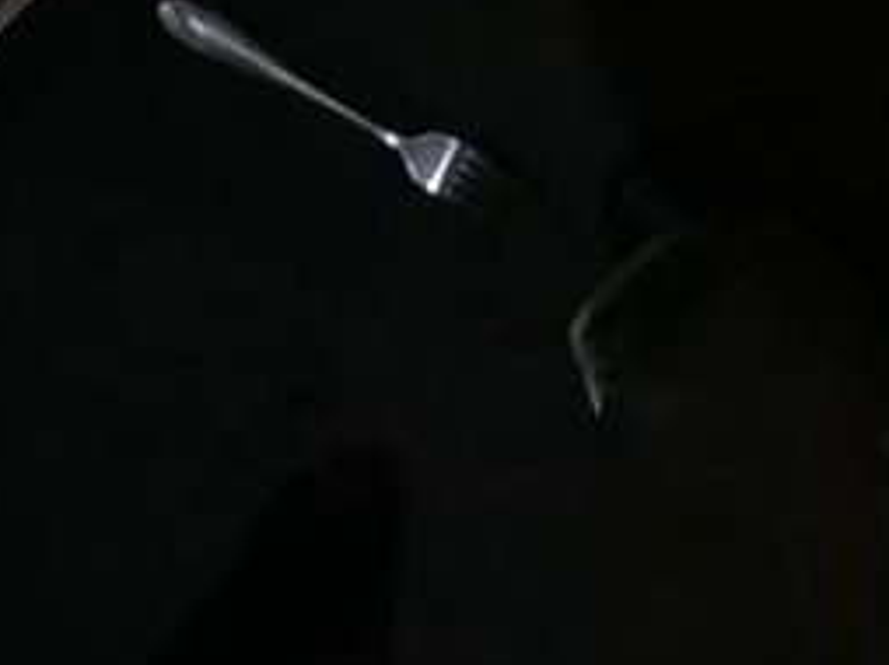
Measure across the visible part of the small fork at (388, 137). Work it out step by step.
True size ≈ 16.5 cm
Edge pixels: (159, 20), (514, 202)
Apparent size = sqrt((514 - 159)^2 + (202 - 20)^2) = 399 px
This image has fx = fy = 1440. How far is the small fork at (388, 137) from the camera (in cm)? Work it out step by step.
Depth = focal length * true size / apparent size = 1440 * 16.5 / 399 = 59.5 cm
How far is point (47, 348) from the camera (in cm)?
62.6
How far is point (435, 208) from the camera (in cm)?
60.9
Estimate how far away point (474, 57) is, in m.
0.595
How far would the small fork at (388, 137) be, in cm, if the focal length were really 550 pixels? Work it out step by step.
Depth = focal length * true size / apparent size = 550 * 16.5 / 399 = 22.7 cm
